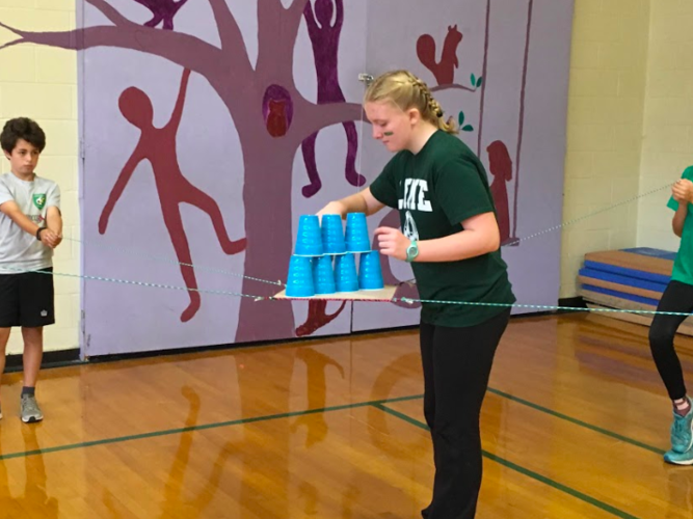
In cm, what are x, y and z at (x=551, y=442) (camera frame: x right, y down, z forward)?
(85, 76, 397)

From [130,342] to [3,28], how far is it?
174 centimetres

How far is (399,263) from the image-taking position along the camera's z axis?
6051 millimetres

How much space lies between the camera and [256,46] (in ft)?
17.5

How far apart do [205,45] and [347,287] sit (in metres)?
2.49

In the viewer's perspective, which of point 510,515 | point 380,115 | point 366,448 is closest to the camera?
point 380,115

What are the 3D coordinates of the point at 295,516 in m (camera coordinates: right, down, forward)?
(-0.17, 0.86, 3.15)

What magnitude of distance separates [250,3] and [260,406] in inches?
90.3

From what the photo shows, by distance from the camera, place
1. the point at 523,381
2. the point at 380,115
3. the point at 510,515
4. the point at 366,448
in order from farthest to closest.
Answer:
the point at 523,381 → the point at 366,448 → the point at 510,515 → the point at 380,115

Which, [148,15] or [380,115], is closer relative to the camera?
[380,115]

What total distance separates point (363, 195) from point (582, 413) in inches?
76.7

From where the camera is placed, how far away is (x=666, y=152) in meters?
6.89

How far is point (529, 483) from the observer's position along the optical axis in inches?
138

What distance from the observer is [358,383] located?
480 cm

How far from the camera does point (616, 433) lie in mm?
4131

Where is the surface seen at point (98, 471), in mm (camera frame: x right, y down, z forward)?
(-918, 786, 3483)

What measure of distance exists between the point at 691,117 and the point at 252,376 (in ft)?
12.4

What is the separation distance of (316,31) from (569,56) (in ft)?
6.65

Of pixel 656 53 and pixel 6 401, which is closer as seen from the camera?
pixel 6 401

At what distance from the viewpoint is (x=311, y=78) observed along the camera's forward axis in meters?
5.52

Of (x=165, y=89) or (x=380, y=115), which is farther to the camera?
(x=165, y=89)

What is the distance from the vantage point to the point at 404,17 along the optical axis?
19.0ft

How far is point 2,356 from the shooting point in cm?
410
